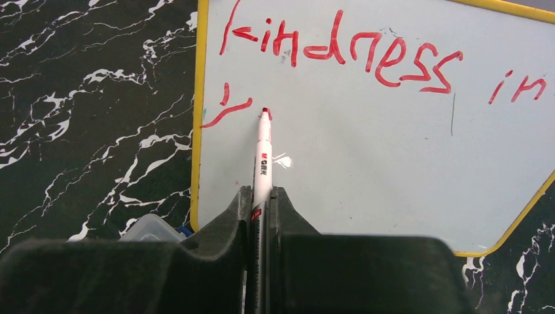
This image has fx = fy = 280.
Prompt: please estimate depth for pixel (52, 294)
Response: Roughly 3.0 centimetres.

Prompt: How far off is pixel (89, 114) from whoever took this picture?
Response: Pixel (89, 114) sits about 29.9 centimetres away.

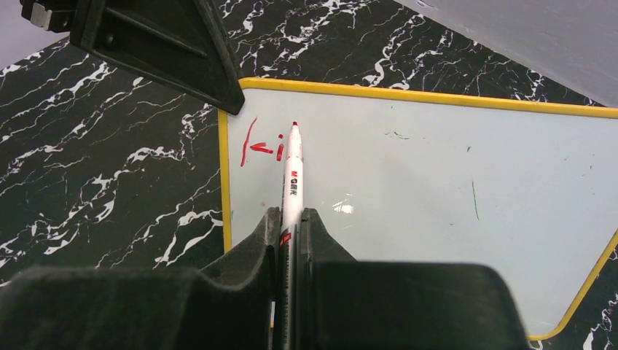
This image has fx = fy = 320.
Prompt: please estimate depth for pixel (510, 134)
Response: Roughly 20.1 centimetres.

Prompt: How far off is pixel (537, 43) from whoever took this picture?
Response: Pixel (537, 43) sits about 48.9 centimetres away.

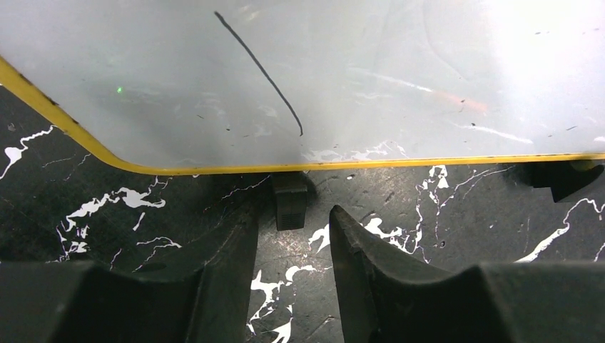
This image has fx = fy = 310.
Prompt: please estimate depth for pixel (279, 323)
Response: Roughly 18.3 centimetres.

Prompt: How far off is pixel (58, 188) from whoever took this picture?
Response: Pixel (58, 188) sits about 15.0 centimetres away.

